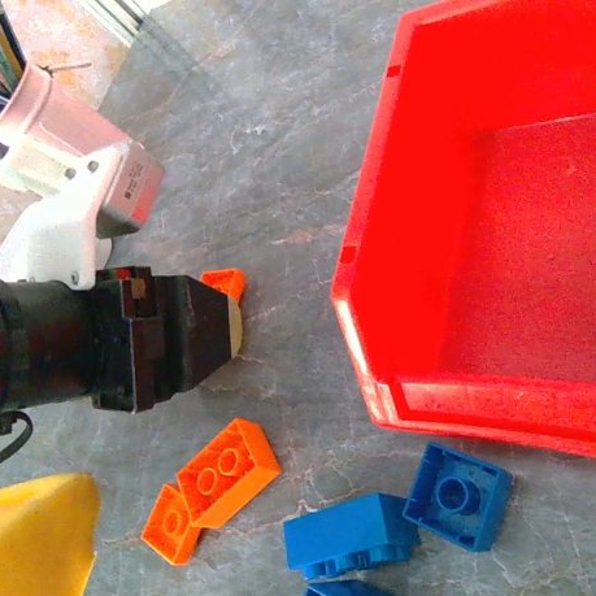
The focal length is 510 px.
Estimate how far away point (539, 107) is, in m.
0.25
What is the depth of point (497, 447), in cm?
21.5
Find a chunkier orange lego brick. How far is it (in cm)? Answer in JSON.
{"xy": [231, 279], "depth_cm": 33.0}
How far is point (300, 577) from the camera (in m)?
0.24
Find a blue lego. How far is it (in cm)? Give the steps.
Pixel: (459, 496)
Endpoints: (414, 483), (502, 515)
Span in the image = √((502 - 414)² + (515 - 483)²) = 94 px
Physical span ≈ 3.5 cm
Depth = focal length · physical span / span in the image = 510 · 3.5 / 94 = 19.0 cm
